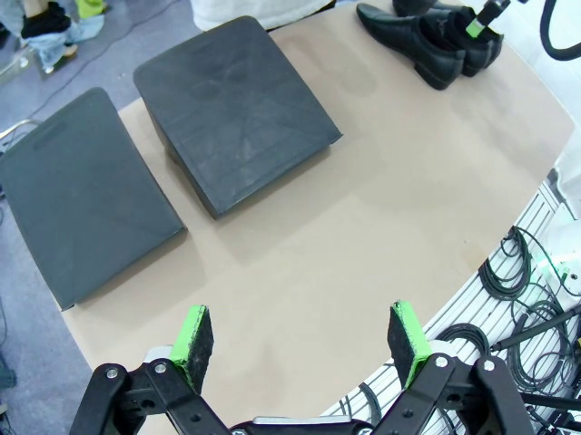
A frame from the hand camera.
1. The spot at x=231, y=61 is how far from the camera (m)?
0.438 m
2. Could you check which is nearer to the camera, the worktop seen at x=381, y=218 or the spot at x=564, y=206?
the worktop seen at x=381, y=218
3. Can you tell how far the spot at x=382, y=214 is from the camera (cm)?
50.2 cm
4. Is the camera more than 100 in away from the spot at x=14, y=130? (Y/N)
N
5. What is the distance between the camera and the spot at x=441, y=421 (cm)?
53.3 cm
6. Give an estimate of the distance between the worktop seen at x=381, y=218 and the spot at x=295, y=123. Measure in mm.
197 mm
